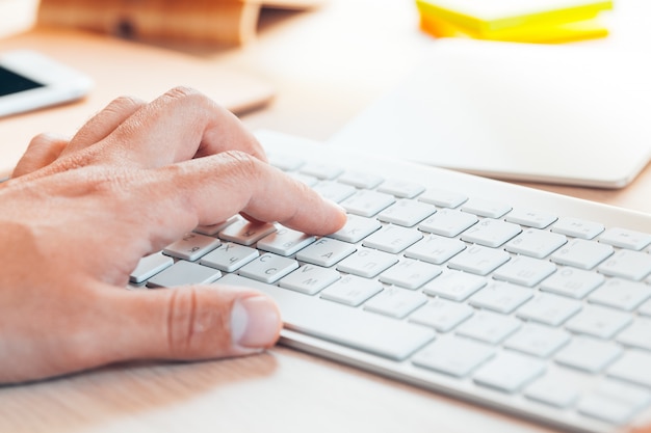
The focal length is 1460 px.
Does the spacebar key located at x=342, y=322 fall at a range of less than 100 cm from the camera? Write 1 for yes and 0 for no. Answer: 1
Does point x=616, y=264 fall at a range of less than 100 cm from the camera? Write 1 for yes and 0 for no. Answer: 1
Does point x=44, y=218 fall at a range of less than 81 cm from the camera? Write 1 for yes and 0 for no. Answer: 1
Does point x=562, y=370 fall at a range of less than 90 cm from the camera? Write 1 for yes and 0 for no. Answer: 1
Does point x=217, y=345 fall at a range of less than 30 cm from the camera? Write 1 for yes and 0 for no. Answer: 0
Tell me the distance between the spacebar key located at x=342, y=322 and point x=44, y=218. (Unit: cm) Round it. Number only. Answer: 12
